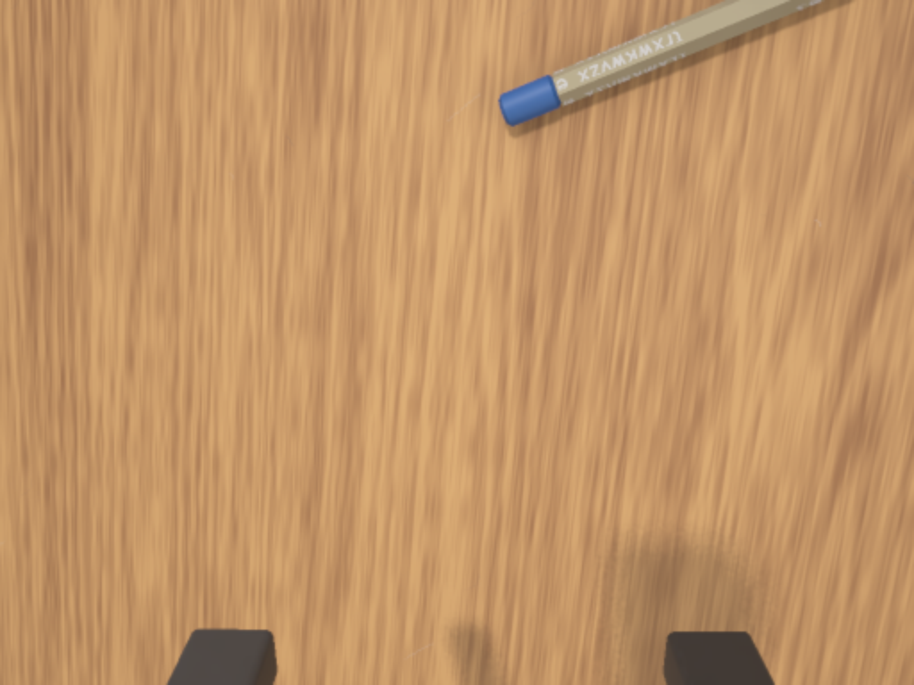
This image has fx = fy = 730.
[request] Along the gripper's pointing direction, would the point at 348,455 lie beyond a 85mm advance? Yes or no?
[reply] Yes.
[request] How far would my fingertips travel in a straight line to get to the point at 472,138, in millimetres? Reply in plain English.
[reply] The straight-line distance between the gripper tips and the point at 472,138 is 132mm.
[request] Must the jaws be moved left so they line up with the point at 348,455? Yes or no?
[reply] Yes.
